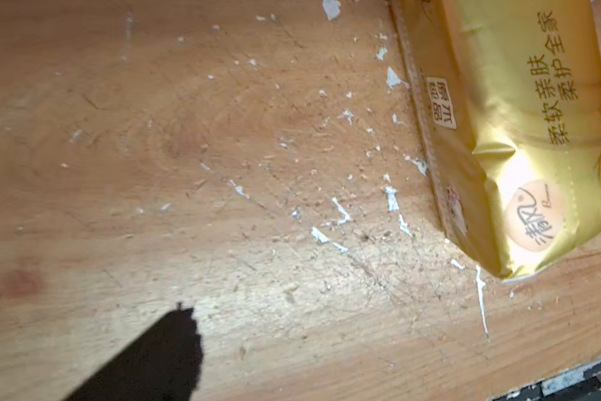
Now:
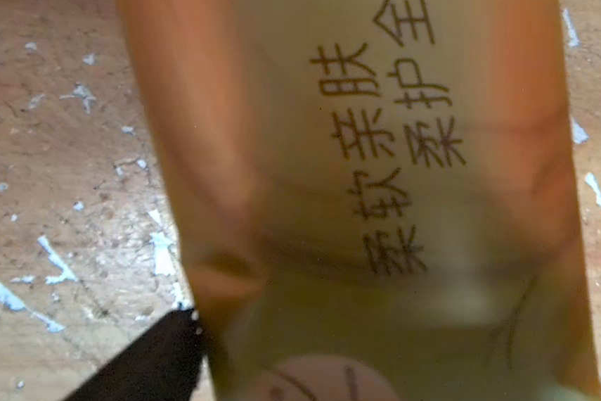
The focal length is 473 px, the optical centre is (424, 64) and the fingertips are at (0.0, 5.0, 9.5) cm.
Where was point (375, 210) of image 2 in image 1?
[551, 118]
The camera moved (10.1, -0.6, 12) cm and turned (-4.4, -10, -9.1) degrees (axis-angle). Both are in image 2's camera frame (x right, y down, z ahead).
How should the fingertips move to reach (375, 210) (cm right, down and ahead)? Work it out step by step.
Match in image 1: (551, 118)
Lens distortion: small
Corrected for the turn = (551, 118) rotated by (4.4, 10, 9.1) degrees = (635, 111)
Disparity in x = 635 − 375 = 260 px
Pixels from centre = 635 − 424 = 211 px
Depth = (focal length × move right − pixels from centre × move ahead) ÷ disparity = (473 × 10.1 − 211 × 12) ÷ 260 = (4777.3 − 2532) ÷ 260 = 2245.3 ÷ 260 = 8.6 cm
Right of the camera ≈ -0.9 cm
Down from the camera ≈ 2.5 cm
Offset = (right, down, depth) − fingertips = (-0.9, 2.5, 8.6) − (0.0, 5.0, 9.5) = (-0.9, -2.5, -0.9) cm
Would closing now pinch that exact spot? no
